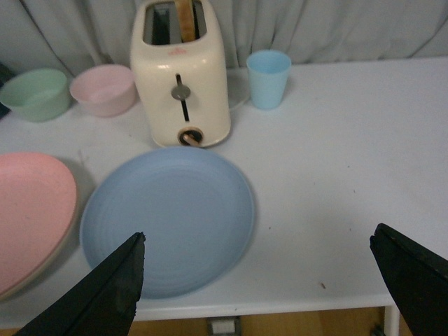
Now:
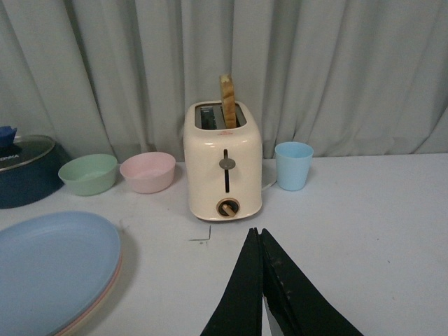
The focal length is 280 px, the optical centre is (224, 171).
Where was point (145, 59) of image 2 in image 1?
out of view
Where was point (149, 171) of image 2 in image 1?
[107, 88]
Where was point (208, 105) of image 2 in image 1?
[163, 3]
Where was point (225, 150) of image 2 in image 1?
[178, 75]
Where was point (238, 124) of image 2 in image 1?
[197, 35]
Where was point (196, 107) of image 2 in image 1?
[147, 8]
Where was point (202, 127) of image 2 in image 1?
[153, 40]
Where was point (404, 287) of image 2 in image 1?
[364, 217]
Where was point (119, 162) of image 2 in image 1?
[72, 76]
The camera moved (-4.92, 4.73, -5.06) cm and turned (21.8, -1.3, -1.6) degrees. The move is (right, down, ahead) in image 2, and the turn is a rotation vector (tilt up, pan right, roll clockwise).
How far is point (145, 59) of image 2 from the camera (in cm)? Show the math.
In image 1: out of view, so can't triangulate
Depth by eye ≈ 53.1 cm
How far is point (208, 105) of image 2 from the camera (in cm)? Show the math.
In image 1: (163, 3)
Lens distortion: small
With the camera's turn undone = (163, 3) rotated by (-21.8, 1.3, 1.6) degrees = (180, 125)
Disparity in x = 180 - 208 = -28 px
Pixels from centre = 180 - 224 = -44 px
Depth = (focal length × move right - pixels from centre × move ahead) / disparity = (280 × (-4.92) - (-44) × (-5.06)) / (-28) = (-1377.6 - 222.64) / (-28) = -1600.24 / (-28) = 57.2 cm
